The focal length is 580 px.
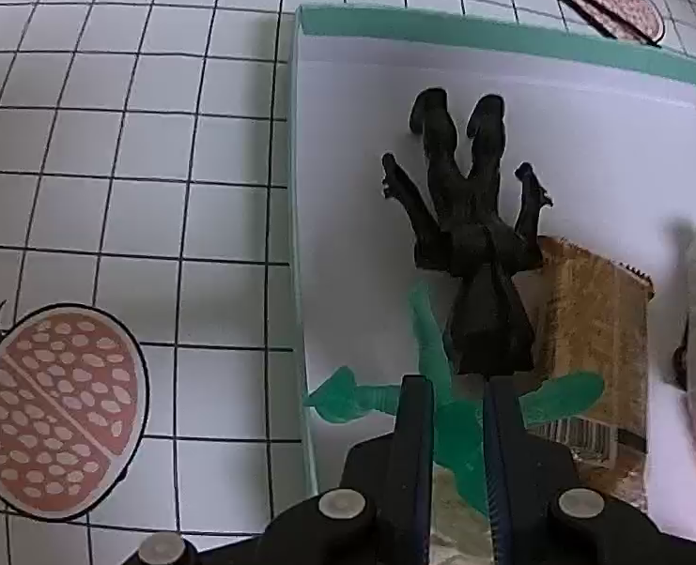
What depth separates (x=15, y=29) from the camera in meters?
0.207

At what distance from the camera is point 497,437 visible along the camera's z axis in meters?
0.097

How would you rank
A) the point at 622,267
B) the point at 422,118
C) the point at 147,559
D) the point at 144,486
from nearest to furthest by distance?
the point at 147,559
the point at 144,486
the point at 622,267
the point at 422,118

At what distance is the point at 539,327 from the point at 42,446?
0.539 ft

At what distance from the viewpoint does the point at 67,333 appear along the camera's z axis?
17.3 centimetres

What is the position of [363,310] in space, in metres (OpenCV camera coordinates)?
(0.005, 0.009, 0.190)

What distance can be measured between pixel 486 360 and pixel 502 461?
8.8 cm

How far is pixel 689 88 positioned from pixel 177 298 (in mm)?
255

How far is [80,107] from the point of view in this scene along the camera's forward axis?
0.657ft

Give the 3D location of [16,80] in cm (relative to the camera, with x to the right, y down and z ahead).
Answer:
(-14.0, -7.8, 19.9)

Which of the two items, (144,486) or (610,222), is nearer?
(144,486)

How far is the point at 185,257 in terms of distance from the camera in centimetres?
18.8

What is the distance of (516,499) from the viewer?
0.266ft

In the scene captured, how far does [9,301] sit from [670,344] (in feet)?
0.805

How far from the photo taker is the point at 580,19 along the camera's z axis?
0.268 metres

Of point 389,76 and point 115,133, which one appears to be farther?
point 389,76

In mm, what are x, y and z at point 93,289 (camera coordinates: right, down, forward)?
(-85, 3, 179)

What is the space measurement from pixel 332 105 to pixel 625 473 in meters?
0.165

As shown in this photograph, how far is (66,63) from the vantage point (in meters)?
0.206

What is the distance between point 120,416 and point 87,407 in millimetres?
11

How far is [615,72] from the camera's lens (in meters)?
0.234

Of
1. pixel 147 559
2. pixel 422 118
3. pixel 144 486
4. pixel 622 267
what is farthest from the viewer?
pixel 422 118

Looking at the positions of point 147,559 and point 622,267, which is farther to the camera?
point 622,267
